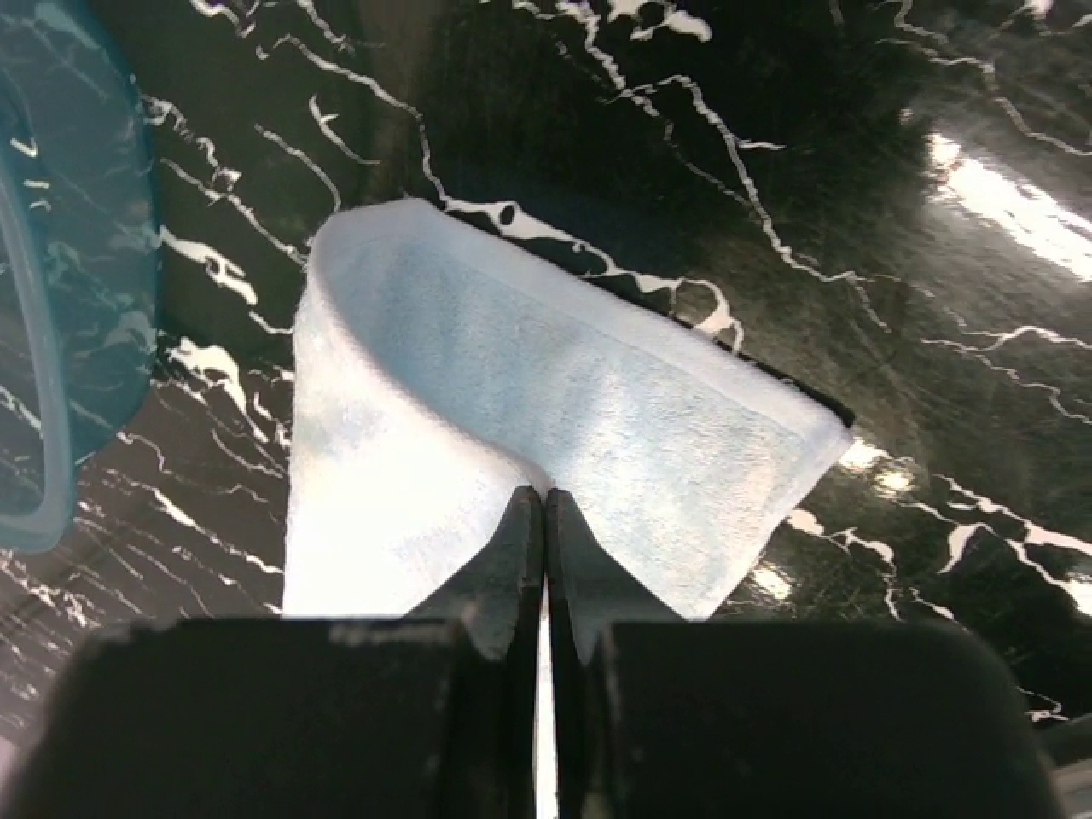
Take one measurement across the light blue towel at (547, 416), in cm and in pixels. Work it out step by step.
Actual size ≈ 18.0 cm
Opposite edges: (295, 405), (844, 429)
Apparent size = √((844 − 295)² + (429 − 405)²) = 550 px
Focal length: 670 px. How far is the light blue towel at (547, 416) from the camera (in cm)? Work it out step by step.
Distance = focal length × actual size / apparent size = 670 × 18.0 / 550 = 21.9 cm
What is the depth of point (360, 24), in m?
0.186
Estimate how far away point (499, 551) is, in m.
0.104
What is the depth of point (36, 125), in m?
0.244
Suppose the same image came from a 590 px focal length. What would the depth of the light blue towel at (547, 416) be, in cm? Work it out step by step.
Distance = focal length × actual size / apparent size = 590 × 18.0 / 550 = 19.3 cm
